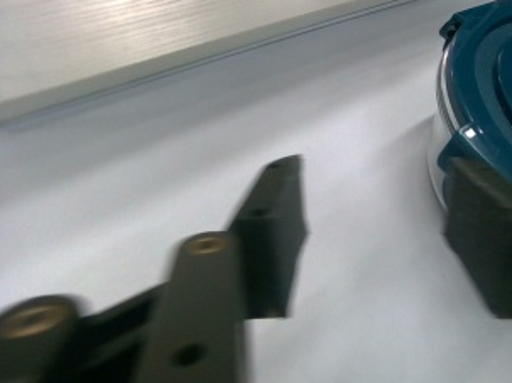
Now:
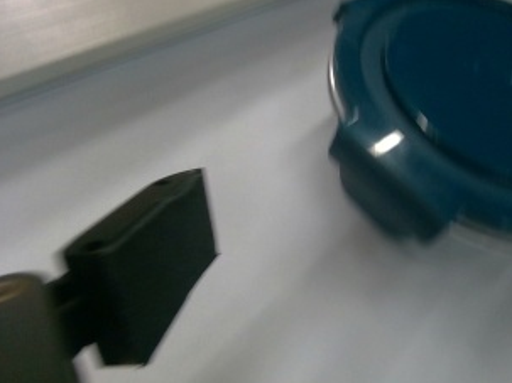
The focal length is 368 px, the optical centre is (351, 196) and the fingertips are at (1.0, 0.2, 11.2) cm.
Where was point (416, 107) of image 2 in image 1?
out of view
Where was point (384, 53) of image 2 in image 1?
[497, 67]
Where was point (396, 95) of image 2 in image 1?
[509, 109]
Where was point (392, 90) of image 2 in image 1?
[506, 104]
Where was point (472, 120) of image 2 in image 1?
out of view
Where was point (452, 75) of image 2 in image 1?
out of view
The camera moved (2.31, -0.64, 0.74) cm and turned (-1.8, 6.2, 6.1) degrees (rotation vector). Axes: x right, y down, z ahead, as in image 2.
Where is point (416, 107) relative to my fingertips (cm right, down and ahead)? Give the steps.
Same point in image 1: out of view, so can't triangulate
Depth ≈ 13.9 cm
Right of the camera = (x - centre x) × depth / focal length = (416 - 351) × 13.9 / 368 = 2.5 cm
Down from the camera = (y - centre y) × depth / focal length = (107 - 196) × 13.9 / 368 = -3.4 cm
From the fingertips = (right, down, depth) - fingertips = (2.5, -3.4, 13.9) - (1.0, 0.2, 11.2) = (1.5, -3.6, 2.7) cm
Between the fingers? no
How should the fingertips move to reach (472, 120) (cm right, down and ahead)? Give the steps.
Same point in image 1: out of view, so can't triangulate
Depth ≈ 14.1 cm
Right of the camera = (x - centre x) × depth / focal length = (472 - 351) × 14.1 / 368 = 4.6 cm
Down from the camera = (y - centre y) × depth / focal length = (120 - 196) × 14.1 / 368 = -2.9 cm
From the fingertips = (right, down, depth) - fingertips = (4.6, -2.9, 14.1) - (1.0, 0.2, 11.2) = (3.6, -3.1, 2.9) cm
Between the fingers? no
